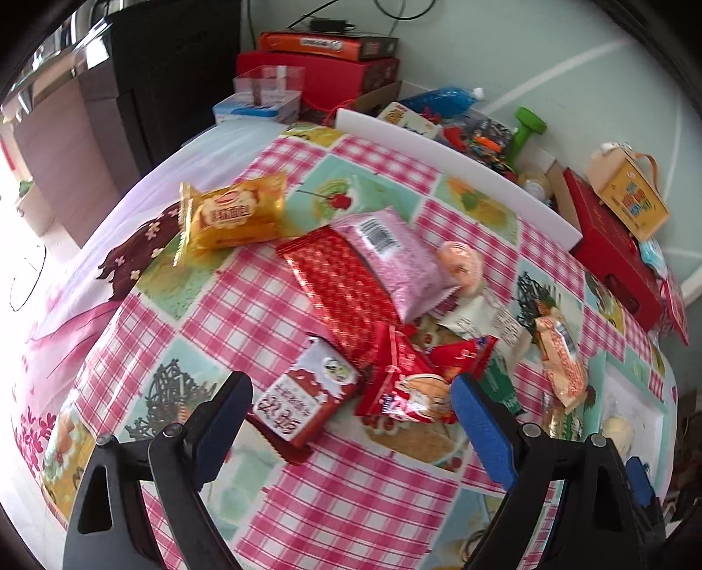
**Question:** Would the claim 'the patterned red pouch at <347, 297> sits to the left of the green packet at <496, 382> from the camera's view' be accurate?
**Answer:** yes

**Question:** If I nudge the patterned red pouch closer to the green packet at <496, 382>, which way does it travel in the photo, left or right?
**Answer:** right

